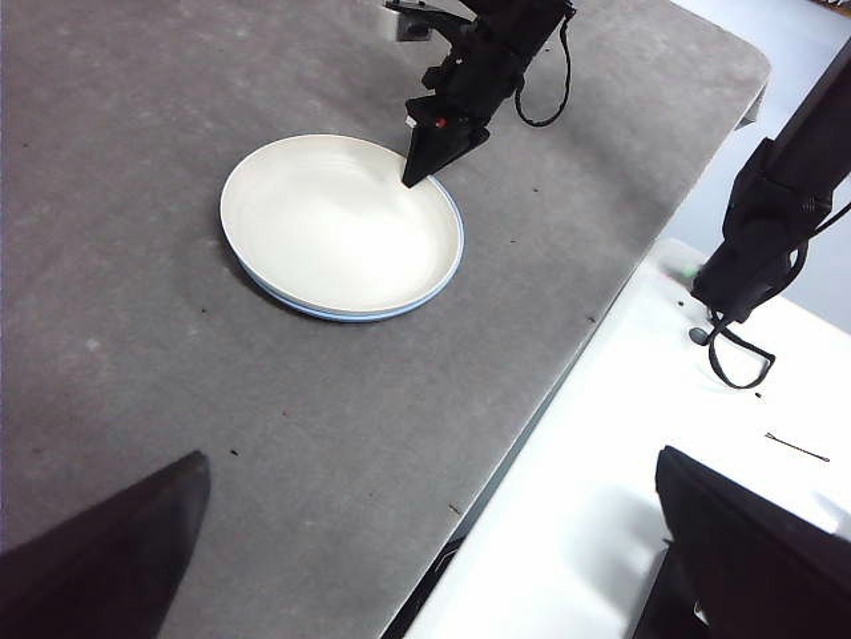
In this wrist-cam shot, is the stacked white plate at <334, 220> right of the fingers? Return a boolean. false
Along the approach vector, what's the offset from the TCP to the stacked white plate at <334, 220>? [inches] 17.2 in
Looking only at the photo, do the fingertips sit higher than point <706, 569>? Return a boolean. true
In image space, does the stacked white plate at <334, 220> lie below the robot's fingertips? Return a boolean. false
